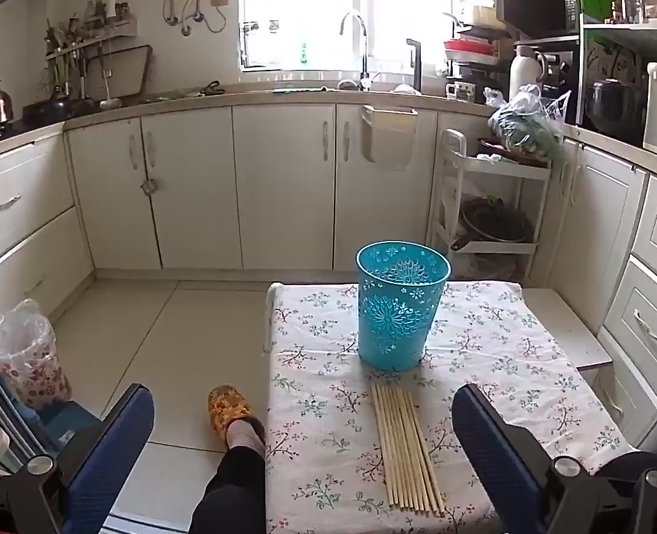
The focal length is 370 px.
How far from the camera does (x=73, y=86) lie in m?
1.416

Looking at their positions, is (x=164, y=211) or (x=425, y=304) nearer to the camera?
(x=425, y=304)

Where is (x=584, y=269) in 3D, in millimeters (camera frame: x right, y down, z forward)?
(791, -1, 943)

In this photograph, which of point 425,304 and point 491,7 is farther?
point 491,7

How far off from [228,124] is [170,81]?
2.309 feet

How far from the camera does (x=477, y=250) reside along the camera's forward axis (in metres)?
1.200

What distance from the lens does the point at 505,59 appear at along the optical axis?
130.0 cm

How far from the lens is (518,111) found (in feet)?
3.345

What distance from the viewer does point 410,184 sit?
1368mm

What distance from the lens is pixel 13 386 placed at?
28.34 inches

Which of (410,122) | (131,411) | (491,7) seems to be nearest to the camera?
(131,411)

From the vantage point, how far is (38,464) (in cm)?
5.5

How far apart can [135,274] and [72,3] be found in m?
1.593

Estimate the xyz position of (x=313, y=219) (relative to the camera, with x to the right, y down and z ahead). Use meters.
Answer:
(-0.056, -0.187, 1.436)

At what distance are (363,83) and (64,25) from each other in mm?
1649

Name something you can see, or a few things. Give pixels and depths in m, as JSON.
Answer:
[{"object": "upright turquoise perforated cup", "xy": [401, 313], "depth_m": 0.478}, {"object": "flowered cloth", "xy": [495, 349], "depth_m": 0.584}]

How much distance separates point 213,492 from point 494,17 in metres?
1.859

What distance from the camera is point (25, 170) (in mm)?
982
